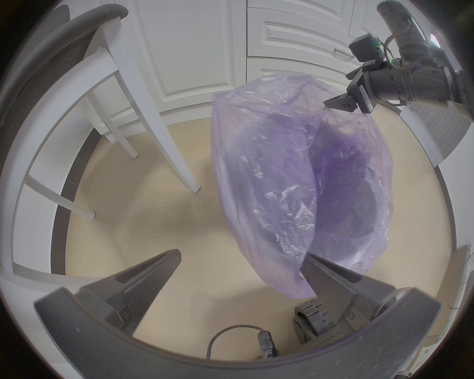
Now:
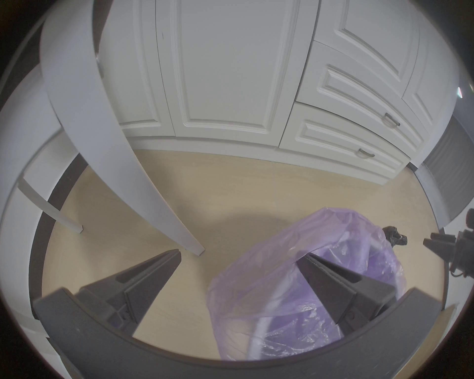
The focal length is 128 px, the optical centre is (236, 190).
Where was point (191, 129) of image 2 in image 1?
[169, 102]
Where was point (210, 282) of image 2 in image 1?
[209, 211]
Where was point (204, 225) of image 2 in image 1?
[196, 170]
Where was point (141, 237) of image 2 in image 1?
[146, 196]
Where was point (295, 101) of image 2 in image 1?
[248, 56]
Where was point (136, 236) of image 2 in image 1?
[142, 196]
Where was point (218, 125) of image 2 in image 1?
[191, 92]
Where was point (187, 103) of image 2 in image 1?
[161, 81]
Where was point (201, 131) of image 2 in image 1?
[178, 102]
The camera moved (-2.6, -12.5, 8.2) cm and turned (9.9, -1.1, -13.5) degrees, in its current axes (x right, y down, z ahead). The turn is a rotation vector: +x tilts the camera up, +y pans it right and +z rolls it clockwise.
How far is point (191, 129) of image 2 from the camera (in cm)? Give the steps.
Same point in image 1: (169, 102)
Lens distortion: too large to triangulate
Depth ≈ 42.7 cm
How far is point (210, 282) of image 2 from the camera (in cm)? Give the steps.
Same point in image 1: (209, 211)
Lens distortion: too large to triangulate
Depth ≈ 26.8 cm
